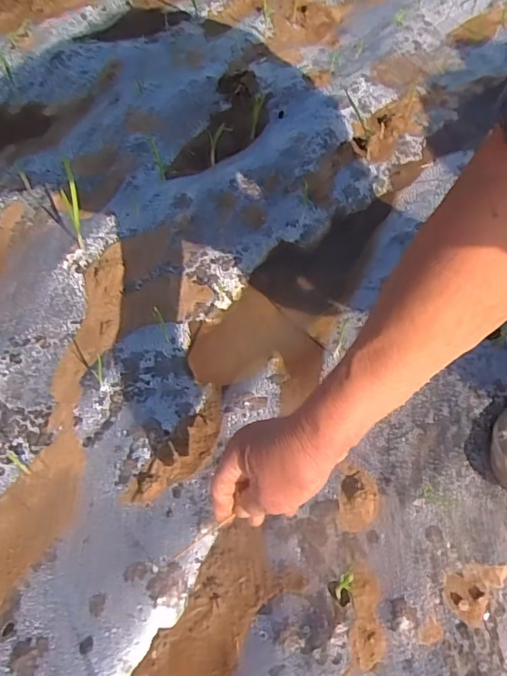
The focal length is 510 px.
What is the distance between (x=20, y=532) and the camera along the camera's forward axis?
0.54 m

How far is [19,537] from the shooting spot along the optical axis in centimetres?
53.2

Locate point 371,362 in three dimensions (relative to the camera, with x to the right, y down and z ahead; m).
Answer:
(0.080, 0.016, 0.342)

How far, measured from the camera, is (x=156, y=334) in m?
0.69

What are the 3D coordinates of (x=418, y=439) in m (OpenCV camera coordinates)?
(0.196, 0.121, 0.603)

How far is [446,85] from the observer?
3.758 feet

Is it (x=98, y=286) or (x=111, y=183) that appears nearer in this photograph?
(x=98, y=286)

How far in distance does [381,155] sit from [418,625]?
79.9 cm

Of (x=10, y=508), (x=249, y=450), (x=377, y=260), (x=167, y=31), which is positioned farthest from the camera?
(x=167, y=31)

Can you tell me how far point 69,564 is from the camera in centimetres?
51.4

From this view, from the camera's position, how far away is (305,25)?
1313mm

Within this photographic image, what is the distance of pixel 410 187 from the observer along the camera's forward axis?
916 mm

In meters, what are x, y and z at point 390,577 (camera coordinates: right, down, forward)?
(0.135, 0.236, 0.499)

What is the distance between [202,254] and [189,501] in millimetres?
383

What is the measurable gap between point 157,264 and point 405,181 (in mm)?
492

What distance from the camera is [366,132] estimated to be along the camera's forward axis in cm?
101.1

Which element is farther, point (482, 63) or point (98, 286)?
point (482, 63)

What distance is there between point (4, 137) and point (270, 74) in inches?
22.78

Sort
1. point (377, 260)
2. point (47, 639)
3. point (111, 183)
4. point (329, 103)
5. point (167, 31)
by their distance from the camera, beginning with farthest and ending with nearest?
1. point (167, 31)
2. point (329, 103)
3. point (111, 183)
4. point (377, 260)
5. point (47, 639)

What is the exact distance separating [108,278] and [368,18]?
1087 millimetres

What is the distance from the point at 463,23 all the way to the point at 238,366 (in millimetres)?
1232

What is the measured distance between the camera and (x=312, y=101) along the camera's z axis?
1049 millimetres

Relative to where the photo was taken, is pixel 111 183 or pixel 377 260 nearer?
pixel 377 260
